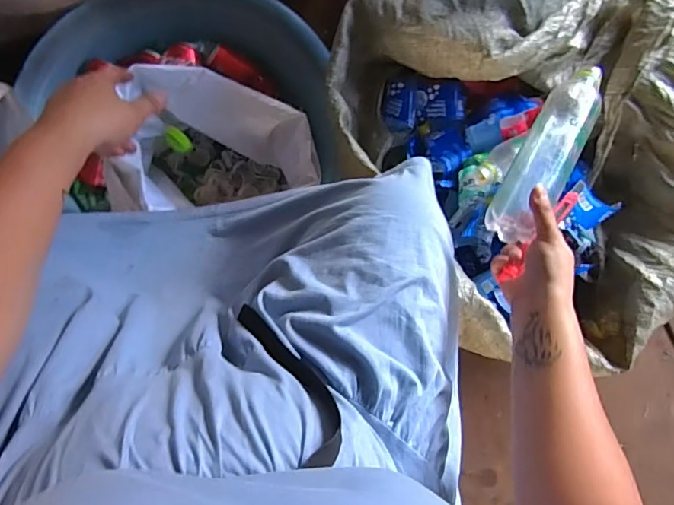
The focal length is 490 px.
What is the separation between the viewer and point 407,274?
44.5cm

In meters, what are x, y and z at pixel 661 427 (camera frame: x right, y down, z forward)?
(0.679, 0.366, 1.017)

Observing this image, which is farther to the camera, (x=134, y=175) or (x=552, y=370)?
(x=134, y=175)

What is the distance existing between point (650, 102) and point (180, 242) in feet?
2.197

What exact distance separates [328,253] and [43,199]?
0.243m

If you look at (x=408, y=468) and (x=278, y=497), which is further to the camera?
(x=408, y=468)

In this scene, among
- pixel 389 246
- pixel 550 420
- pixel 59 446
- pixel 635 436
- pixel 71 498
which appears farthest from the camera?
pixel 635 436

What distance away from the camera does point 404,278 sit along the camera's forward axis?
1.458 feet

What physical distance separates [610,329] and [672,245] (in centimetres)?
14.2

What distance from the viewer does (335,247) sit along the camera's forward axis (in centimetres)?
47.6

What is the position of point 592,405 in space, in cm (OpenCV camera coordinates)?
(20.4, 12.3, 39.0)

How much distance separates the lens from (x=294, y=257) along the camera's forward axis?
488 mm

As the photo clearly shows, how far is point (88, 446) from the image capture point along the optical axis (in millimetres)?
337

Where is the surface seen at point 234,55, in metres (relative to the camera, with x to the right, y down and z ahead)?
(-0.187, -0.359, 0.883)

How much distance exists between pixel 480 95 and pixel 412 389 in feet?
1.605

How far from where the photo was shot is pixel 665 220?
2.238ft

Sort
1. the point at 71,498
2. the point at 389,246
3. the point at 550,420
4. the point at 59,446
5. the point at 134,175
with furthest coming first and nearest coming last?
1. the point at 134,175
2. the point at 389,246
3. the point at 550,420
4. the point at 59,446
5. the point at 71,498

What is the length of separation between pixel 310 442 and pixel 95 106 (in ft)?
1.009

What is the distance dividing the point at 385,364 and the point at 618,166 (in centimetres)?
52.7

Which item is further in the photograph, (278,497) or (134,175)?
(134,175)

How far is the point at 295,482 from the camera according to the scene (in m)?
0.280

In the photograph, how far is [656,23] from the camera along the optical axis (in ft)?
2.144

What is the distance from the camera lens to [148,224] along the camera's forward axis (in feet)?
2.025
